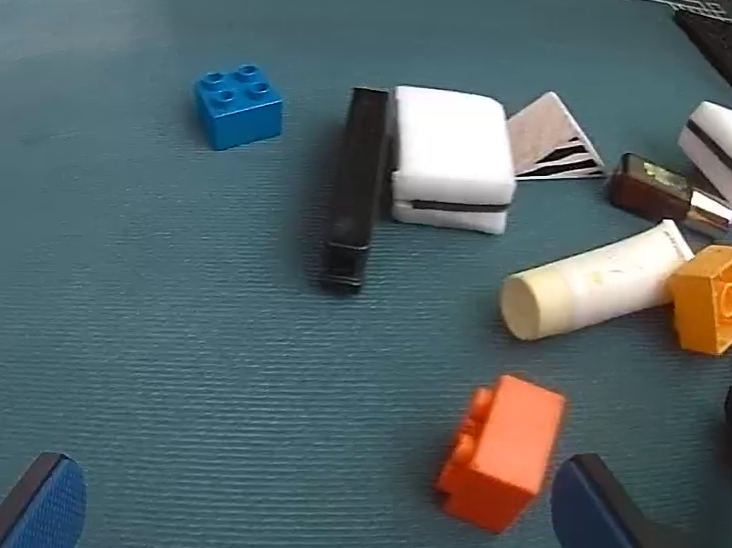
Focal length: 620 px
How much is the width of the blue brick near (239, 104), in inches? Looks like 1.4 in.
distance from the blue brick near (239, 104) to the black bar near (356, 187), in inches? About 3.0 in.
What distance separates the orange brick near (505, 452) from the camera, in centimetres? The camera is 14.5 cm from the orange brick near (505, 452).
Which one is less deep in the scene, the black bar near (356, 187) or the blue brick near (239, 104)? The black bar, I think.
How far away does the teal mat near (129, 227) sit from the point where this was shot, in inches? That's 9.1 in.
